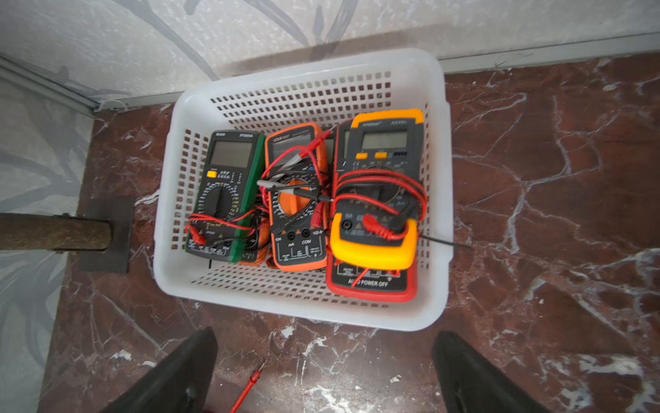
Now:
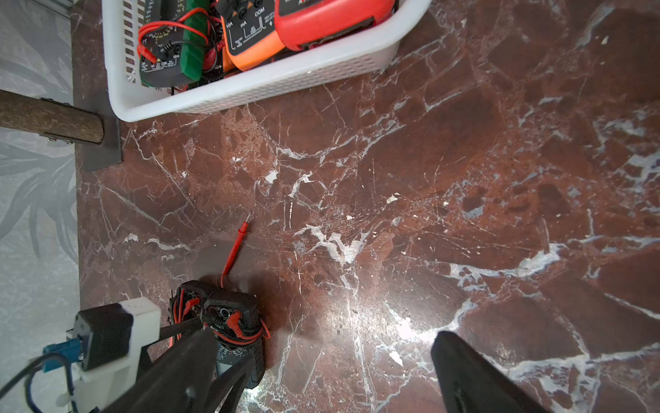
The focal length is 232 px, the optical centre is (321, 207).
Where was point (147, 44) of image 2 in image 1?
[197, 226]
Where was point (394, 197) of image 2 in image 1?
[396, 378]
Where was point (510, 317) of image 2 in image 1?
out of view
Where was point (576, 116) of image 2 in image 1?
[527, 349]
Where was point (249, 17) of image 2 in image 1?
[297, 241]
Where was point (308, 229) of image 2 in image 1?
[319, 390]
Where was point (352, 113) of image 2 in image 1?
hidden
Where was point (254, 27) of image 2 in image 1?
[300, 251]
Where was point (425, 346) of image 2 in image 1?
out of view
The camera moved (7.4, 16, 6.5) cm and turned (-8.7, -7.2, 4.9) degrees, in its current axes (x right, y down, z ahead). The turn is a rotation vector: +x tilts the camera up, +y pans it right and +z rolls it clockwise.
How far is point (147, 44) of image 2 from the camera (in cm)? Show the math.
Same point in image 1: (197, 226)
Lens distortion: small, but non-square pixels can throw off triangulation
Depth by eye ≈ 26.6 cm
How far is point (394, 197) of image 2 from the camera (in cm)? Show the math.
Same point in image 1: (396, 378)
Lens distortion: small, but non-square pixels can throw off triangulation
Depth by eye ≈ 24.8 cm
